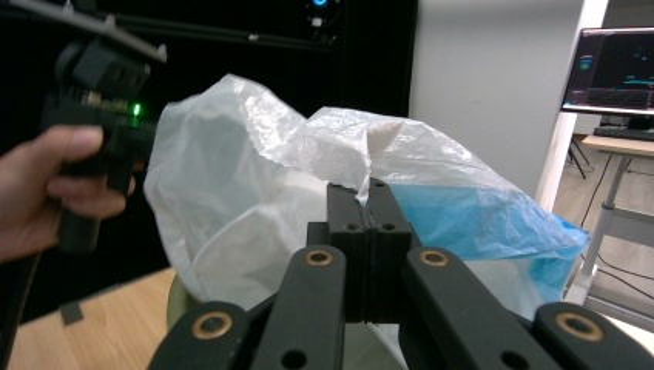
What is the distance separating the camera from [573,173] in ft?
11.453

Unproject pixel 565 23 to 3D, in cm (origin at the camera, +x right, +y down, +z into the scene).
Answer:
(104.2, -70.1, 145.0)

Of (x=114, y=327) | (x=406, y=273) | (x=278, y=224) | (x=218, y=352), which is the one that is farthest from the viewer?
(x=114, y=327)

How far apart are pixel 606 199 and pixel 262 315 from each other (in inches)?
77.46

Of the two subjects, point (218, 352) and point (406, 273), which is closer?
point (218, 352)

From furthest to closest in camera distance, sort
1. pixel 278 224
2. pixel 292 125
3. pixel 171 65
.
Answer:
pixel 171 65, pixel 292 125, pixel 278 224

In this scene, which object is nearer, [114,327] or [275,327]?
[275,327]

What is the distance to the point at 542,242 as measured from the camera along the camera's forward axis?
141 millimetres

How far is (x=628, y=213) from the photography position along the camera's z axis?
1507 millimetres

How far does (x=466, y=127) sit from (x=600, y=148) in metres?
0.638

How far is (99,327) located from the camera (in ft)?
1.388

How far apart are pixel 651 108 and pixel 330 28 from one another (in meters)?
1.397

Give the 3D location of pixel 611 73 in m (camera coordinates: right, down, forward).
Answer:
(1.230, -0.480, 1.435)

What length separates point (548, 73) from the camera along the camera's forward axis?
153.2cm

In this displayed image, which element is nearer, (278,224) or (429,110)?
(278,224)

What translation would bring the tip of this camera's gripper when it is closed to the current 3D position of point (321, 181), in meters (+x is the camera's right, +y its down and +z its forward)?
(-0.011, -0.008, 0.021)

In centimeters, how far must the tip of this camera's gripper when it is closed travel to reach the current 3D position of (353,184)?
1.1

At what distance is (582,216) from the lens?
238.4 centimetres

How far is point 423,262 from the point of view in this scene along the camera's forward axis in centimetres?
7.0

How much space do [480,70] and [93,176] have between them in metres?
1.829

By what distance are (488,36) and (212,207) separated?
1855mm

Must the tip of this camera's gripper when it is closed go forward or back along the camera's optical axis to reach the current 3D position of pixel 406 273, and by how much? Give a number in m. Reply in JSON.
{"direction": "back", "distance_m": 0.041}

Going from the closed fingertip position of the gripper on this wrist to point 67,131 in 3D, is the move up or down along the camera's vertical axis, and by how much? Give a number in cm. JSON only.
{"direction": "up", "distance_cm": 4.0}

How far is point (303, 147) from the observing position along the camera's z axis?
144 mm

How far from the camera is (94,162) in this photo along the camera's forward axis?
9.00 inches

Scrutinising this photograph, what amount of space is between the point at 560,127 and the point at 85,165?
2.000 meters

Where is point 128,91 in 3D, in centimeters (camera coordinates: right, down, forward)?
(-14.7, -6.9, 24.9)
